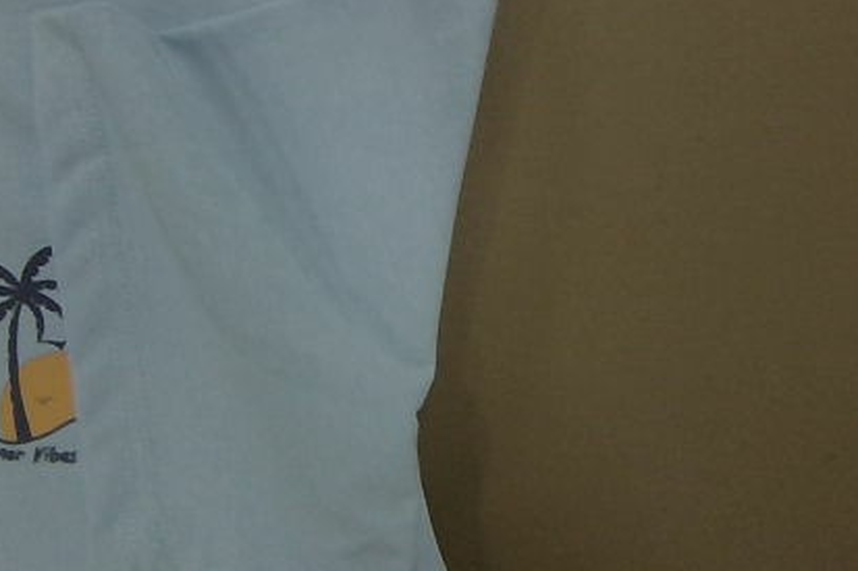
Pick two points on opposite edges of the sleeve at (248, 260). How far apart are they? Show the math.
Actual span ≈ 12.2 cm
Endpoints: (55, 255), (444, 267)
Span in the image = √((444 - 55)² + (267 - 255)²) = 389 px
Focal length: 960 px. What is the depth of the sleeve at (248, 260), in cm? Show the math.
Distance = focal length × actual span / span in the image = 960 × 12.2 / 389 = 30.1 cm
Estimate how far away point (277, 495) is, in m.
0.292
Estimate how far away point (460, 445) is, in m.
0.299
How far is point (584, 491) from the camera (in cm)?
29.8
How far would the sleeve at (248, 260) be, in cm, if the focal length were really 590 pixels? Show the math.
Distance = focal length × actual span / span in the image = 590 × 12.2 / 389 = 18.5 cm
